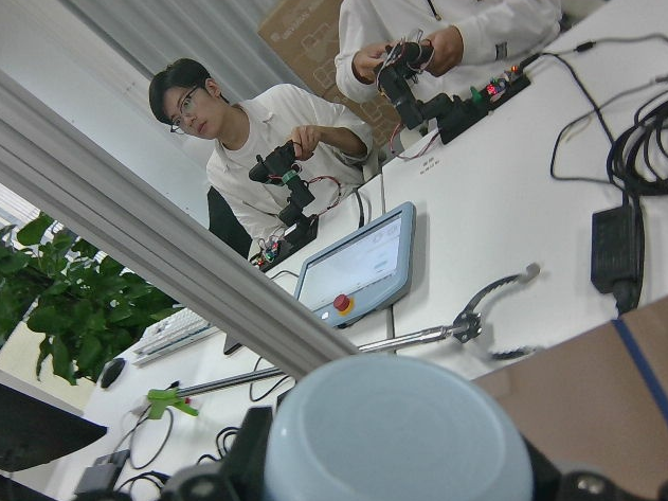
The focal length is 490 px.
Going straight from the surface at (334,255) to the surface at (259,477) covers 34.6 in.
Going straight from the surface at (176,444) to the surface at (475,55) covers 44.8 in.
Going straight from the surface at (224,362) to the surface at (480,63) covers 38.2 in.
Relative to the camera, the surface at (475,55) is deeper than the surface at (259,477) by 43.4 in.
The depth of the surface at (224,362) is 43.3 in.
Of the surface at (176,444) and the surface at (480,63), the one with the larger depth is the surface at (480,63).
